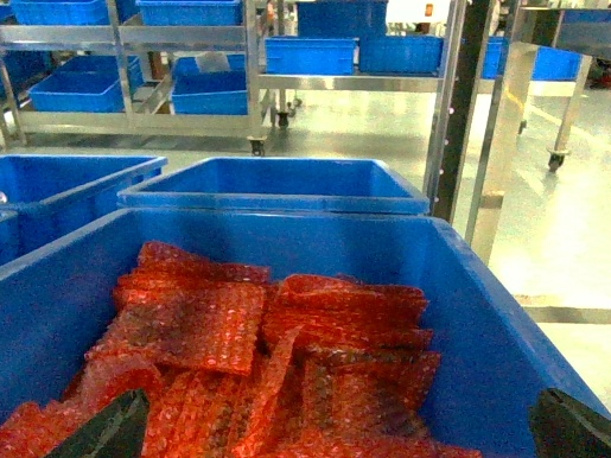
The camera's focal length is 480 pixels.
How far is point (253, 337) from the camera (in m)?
0.387
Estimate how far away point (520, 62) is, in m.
0.671
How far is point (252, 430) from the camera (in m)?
0.294
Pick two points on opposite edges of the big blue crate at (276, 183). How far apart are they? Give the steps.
True size: about 35.2 cm
Endpoints: (144, 181), (414, 187)
Size in pixels = sqrt((414 - 144)^2 + (187 - 181)^2) = 270 px
